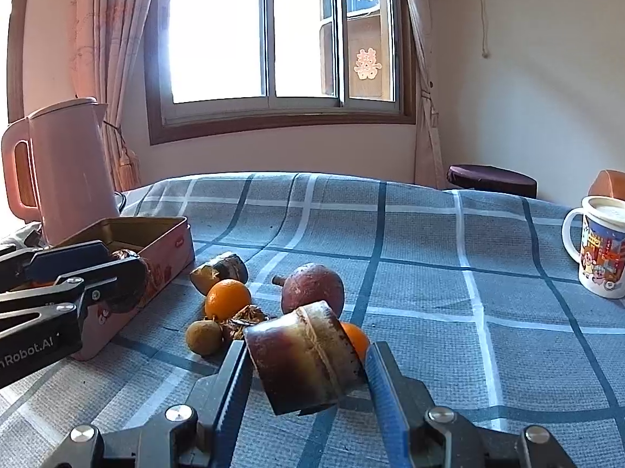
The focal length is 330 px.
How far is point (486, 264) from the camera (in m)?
0.35
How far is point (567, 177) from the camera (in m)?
1.75
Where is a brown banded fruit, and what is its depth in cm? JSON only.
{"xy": [304, 359], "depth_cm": 10.6}
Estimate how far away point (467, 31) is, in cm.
186.2
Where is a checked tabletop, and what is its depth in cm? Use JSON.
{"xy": [548, 378], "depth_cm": 18.4}
